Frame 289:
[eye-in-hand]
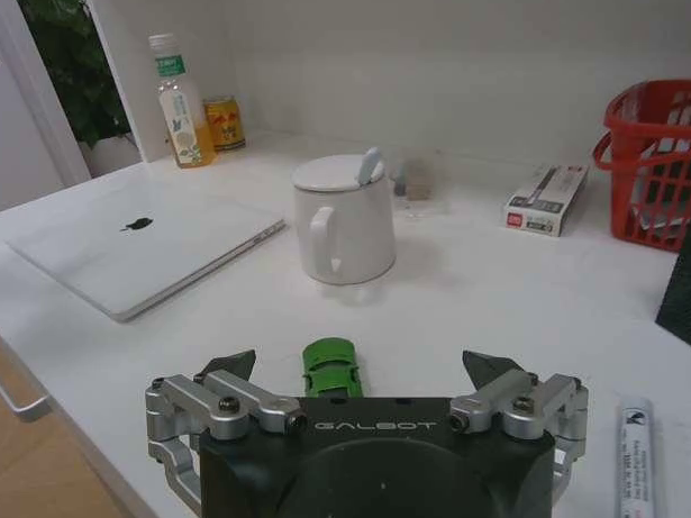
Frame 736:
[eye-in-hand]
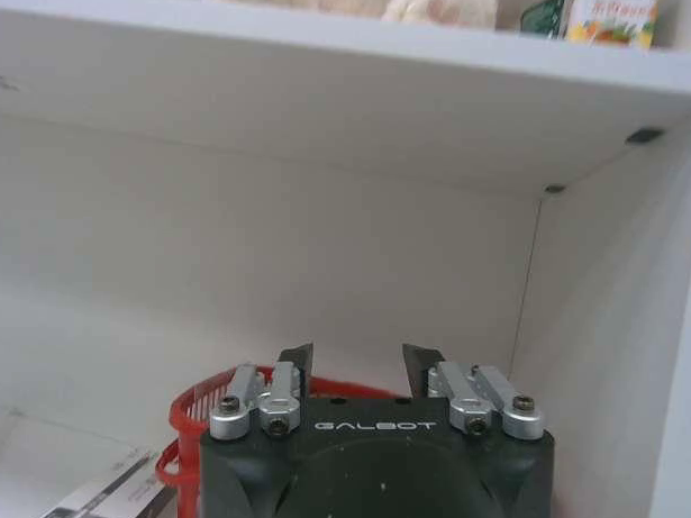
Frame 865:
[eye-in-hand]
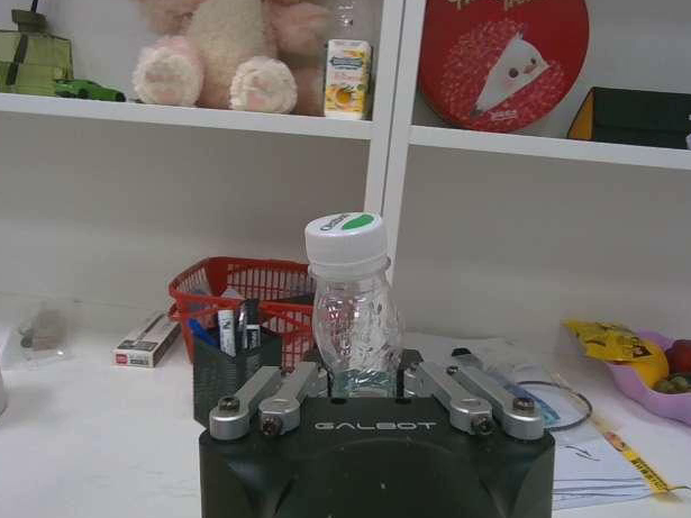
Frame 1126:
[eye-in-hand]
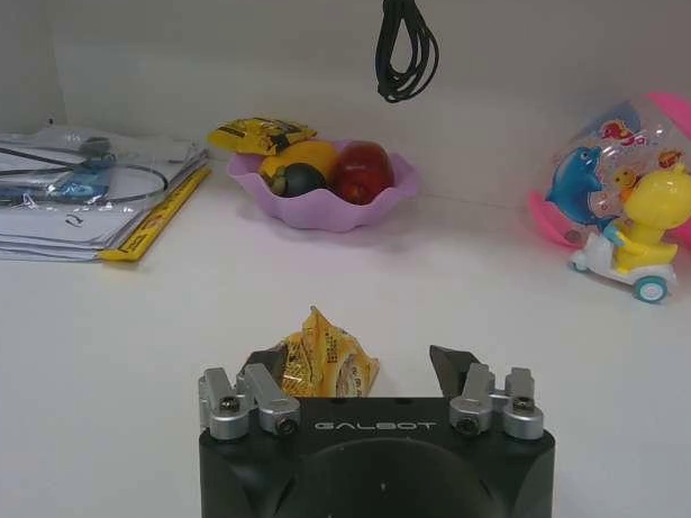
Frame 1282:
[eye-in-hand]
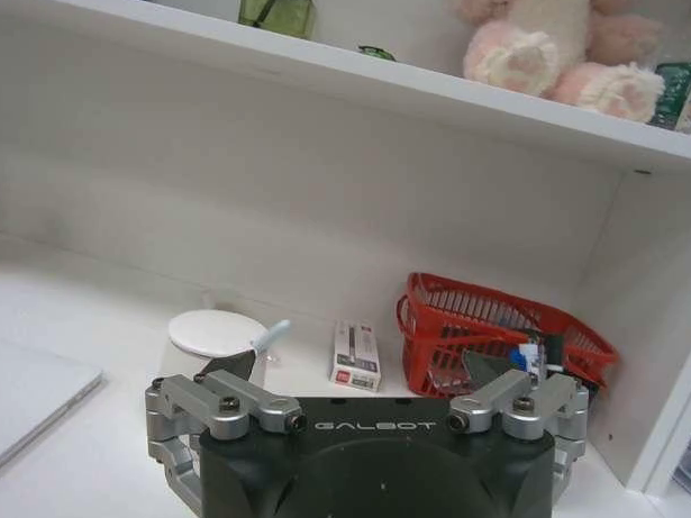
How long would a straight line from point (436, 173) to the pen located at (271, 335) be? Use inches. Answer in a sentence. The distance separating point (436, 173) and the pen located at (271, 335) is roughly 14.9 inches.
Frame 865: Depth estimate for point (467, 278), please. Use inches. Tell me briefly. From the lens, point (467, 278) is about 27.6 inches away.
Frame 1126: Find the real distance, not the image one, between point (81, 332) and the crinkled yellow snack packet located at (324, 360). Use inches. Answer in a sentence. The distance separating point (81, 332) and the crinkled yellow snack packet located at (324, 360) is roughly 7.2 inches.
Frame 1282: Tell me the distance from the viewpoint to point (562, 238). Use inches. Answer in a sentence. By my estimate, point (562, 238) is 24.4 inches from the camera.
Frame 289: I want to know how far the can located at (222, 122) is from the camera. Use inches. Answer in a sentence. The camera is separated from the can located at (222, 122) by 29.1 inches.
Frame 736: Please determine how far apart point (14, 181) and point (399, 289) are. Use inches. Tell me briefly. The distance separating point (14, 181) and point (399, 289) is roughly 17.5 inches.
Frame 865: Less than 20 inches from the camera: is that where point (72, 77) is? no
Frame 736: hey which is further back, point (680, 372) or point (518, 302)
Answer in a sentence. Of point (680, 372) and point (518, 302), the camera is farther from point (518, 302).
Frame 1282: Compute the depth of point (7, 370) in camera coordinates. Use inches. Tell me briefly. The camera is separated from point (7, 370) by 14.2 inches.
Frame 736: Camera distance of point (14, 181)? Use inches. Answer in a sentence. From where the picture was taken, point (14, 181) is about 19.0 inches away.
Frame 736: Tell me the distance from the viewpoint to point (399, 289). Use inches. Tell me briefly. Measured from the camera, point (399, 289) is 16.9 inches away.
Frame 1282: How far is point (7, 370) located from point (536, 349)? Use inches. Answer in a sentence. The direct distance between point (7, 370) and point (536, 349) works out to 18.4 inches.
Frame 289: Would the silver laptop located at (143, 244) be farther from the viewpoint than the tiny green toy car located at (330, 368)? yes
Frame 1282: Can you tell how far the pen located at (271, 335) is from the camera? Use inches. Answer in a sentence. Relative to the camera, the pen located at (271, 335) sits at a depth of 13.1 inches.
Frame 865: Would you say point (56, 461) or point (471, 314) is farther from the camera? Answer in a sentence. Between point (56, 461) and point (471, 314), the greater distance from the camera belongs to point (471, 314).
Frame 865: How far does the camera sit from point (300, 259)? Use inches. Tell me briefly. Point (300, 259) lies at roughly 27.8 inches from the camera.
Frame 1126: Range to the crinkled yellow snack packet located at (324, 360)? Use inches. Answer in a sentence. The crinkled yellow snack packet located at (324, 360) is at a depth of 8.9 inches.
